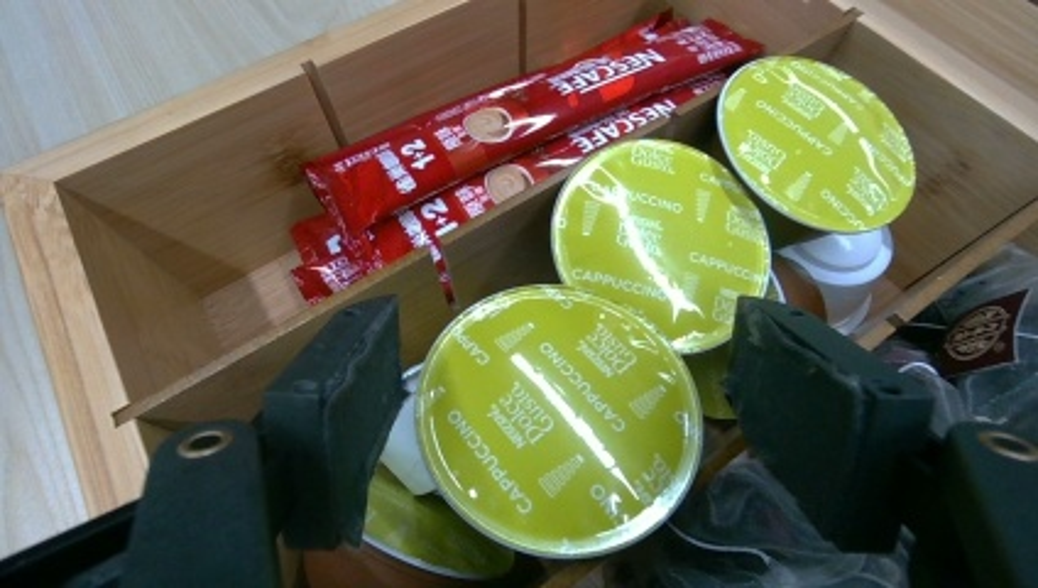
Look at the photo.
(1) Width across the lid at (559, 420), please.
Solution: 2.0 inches
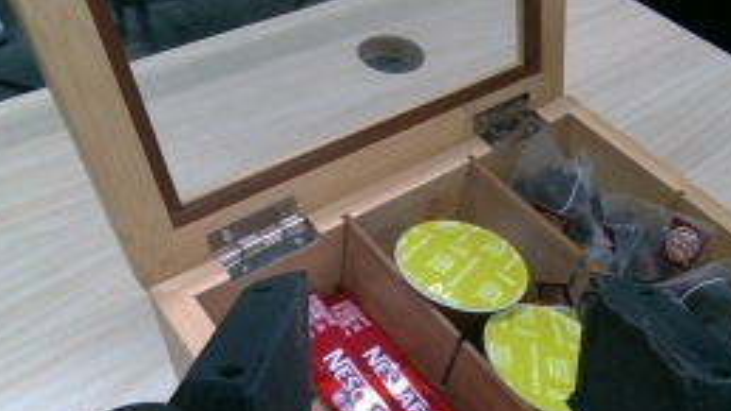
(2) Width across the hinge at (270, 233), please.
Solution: 0.7 inches
